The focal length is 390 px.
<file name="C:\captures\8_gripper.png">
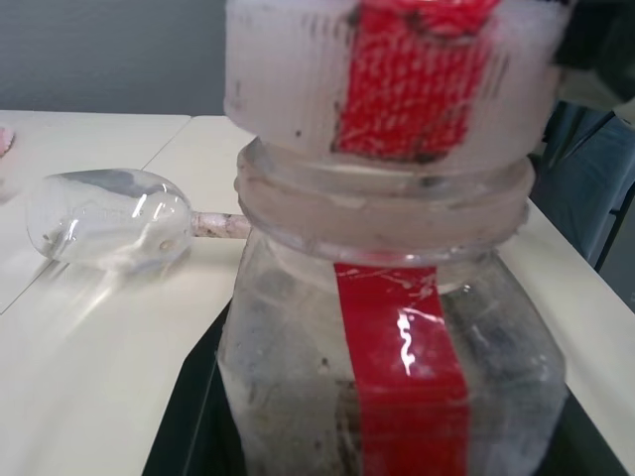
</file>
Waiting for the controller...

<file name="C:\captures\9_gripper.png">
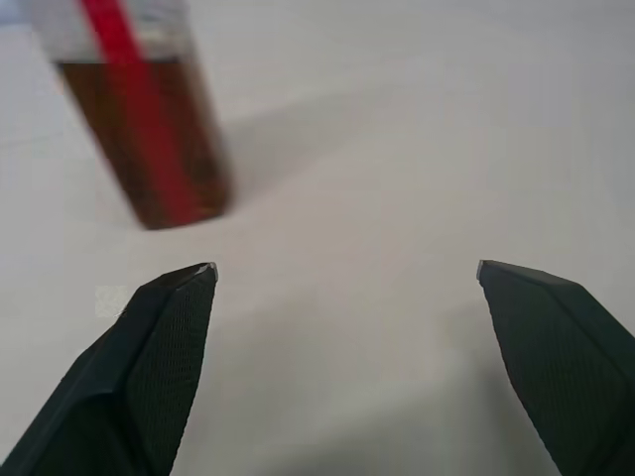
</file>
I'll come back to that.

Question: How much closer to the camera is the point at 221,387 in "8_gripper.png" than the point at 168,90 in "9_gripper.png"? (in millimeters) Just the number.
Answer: 73

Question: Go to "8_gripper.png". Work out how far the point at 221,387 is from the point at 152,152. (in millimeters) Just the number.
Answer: 464

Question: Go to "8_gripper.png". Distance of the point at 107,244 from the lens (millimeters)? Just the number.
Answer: 248

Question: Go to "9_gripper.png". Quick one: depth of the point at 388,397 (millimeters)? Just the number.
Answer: 107

